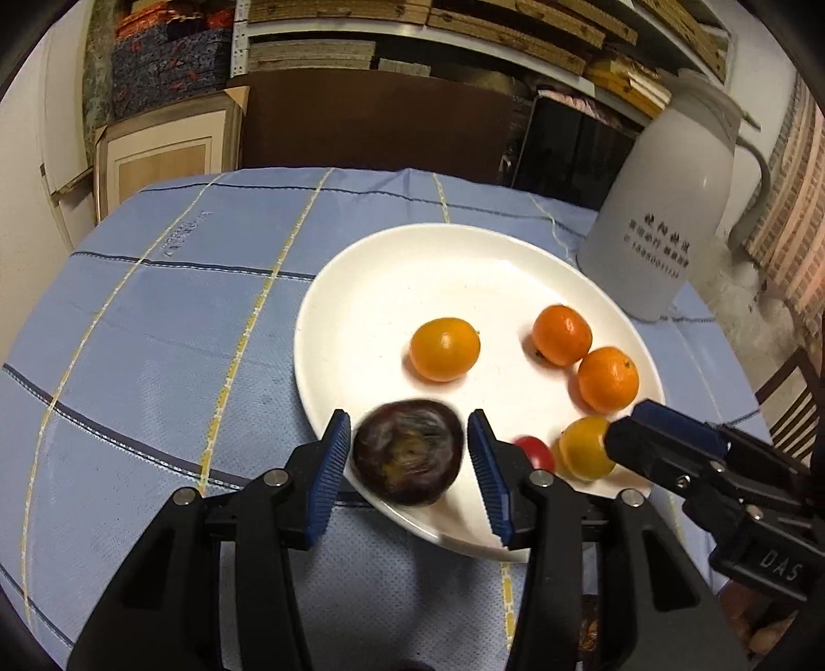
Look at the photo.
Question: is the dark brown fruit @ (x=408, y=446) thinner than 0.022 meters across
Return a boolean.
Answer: false

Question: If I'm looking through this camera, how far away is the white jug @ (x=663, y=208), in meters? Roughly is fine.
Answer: The range from the camera to the white jug @ (x=663, y=208) is 0.22 meters.

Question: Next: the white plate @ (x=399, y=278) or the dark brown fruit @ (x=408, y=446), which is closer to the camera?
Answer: Comparing the white plate @ (x=399, y=278) with the dark brown fruit @ (x=408, y=446), the nearer to the camera is the dark brown fruit.

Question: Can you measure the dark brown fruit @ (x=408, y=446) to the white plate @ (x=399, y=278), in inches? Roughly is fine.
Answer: As the crow flies, the dark brown fruit @ (x=408, y=446) to the white plate @ (x=399, y=278) is 6 inches.

